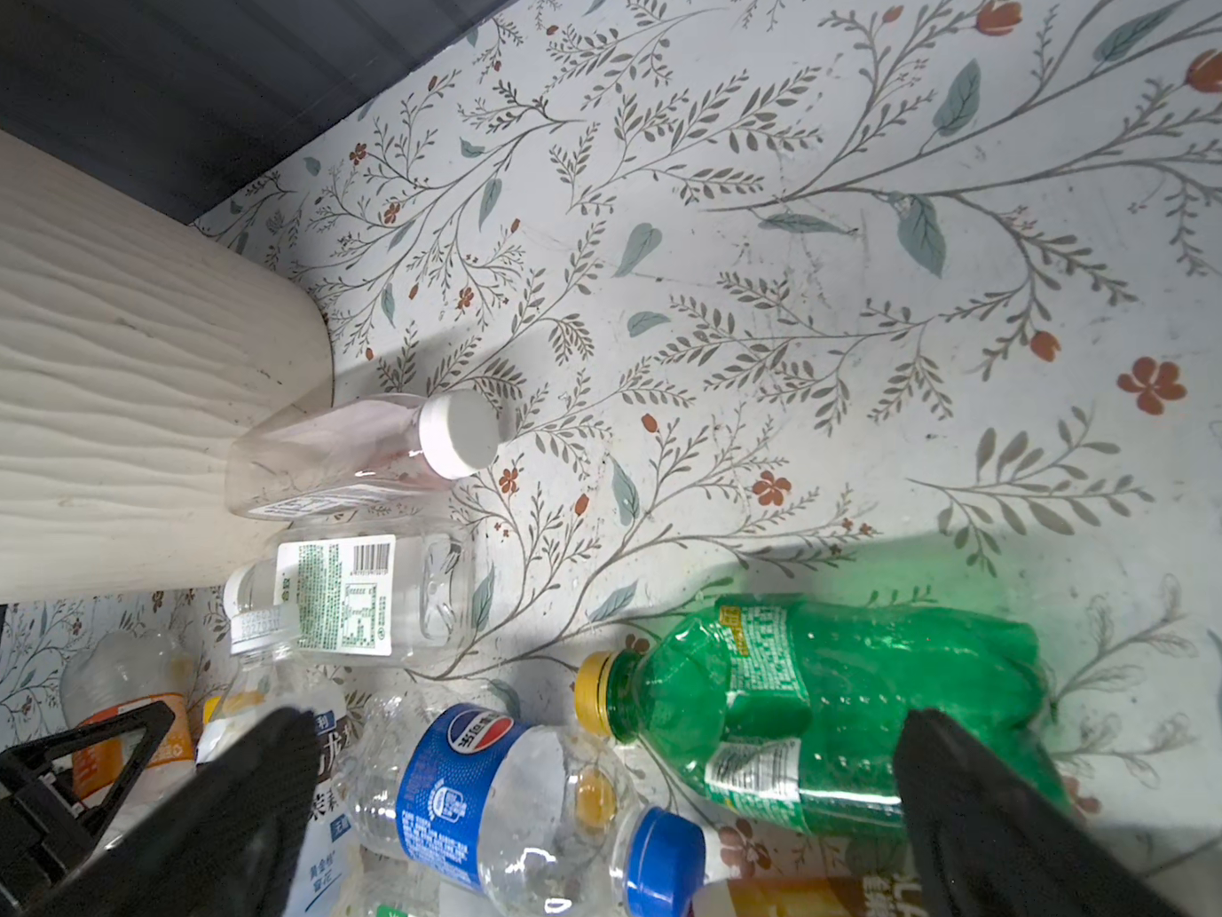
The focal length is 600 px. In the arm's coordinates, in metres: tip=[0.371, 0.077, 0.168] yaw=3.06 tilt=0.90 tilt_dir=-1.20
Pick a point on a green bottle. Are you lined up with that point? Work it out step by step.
Green bottle: pixel (847, 693)
Where the gripper would land, going straight down: (795, 680)
Error right in the image ≈ 0.017 m
Error up in the image ≈ -0.003 m
Image right, in the arm's axes = (cos(yaw), sin(yaw)) = (cos(3.06), sin(3.06)) = (-0.997, 0.082)
Image up, in the arm's axes = (-sin(yaw), cos(yaw)) = (-0.082, -0.997)
Move = error right × image right + error up × image up = 0.017 × (-0.997, 0.082) + (-0.003) × (-0.082, -0.997) = (-0.017, 0.004) m
Target = tip + move = (0.371, 0.077) + (-0.017, 0.004) = (0.354, 0.081) m
Length of the move = √((-0.017)² + 0.004²) = 0.017 m
Lined up (within 0.02 m)? 0.017 < 0.02, so yes
